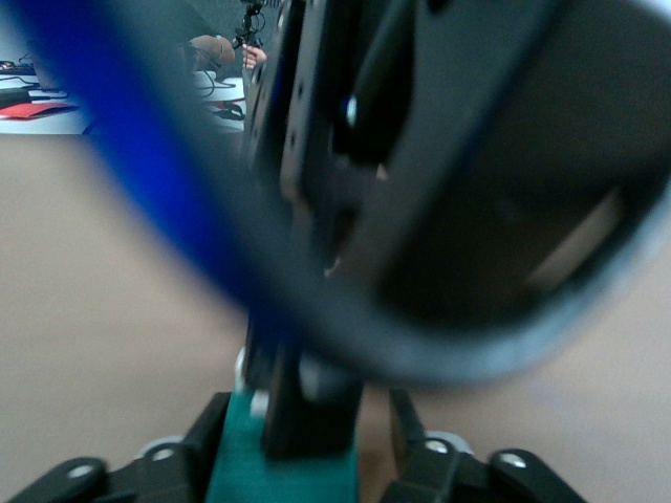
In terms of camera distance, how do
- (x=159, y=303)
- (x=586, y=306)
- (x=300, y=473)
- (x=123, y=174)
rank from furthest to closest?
(x=159, y=303) → (x=300, y=473) → (x=586, y=306) → (x=123, y=174)

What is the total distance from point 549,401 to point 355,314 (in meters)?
0.15

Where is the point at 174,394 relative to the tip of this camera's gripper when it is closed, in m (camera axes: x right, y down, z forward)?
(-0.063, -0.001, 0.016)

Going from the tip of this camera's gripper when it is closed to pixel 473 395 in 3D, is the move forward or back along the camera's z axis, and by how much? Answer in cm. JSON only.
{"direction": "forward", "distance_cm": 1.9}

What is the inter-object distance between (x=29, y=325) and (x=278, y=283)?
21.4 centimetres

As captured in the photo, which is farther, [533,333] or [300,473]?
[300,473]

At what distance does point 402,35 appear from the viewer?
0.08 meters

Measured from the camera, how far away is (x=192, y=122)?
62 millimetres

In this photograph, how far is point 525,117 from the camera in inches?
2.38

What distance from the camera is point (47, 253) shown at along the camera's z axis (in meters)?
0.28

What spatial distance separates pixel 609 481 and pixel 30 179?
20.14 inches

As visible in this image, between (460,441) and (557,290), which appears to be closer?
(557,290)

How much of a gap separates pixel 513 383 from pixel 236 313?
0.15m

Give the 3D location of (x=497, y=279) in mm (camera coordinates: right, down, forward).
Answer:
(29, 4, 75)

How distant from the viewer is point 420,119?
2.70 inches

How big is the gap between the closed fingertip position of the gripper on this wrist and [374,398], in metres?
0.03

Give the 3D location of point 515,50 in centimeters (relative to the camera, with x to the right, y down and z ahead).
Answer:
(2.5, -2.9, 5.7)

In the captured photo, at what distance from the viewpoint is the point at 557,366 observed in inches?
7.91

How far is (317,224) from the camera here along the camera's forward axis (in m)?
0.10

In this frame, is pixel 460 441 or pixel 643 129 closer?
pixel 643 129

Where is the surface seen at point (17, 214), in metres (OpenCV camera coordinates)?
(-0.268, -0.035, 0.336)

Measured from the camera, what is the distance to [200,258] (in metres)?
0.07

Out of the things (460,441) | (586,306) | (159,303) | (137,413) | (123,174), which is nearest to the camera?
(123,174)

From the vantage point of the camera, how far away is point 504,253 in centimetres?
7.2

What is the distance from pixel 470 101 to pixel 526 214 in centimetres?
2.2

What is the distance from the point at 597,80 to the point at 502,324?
45 mm

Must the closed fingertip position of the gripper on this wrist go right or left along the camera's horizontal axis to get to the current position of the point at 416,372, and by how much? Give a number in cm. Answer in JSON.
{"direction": "right", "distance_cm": 2.6}
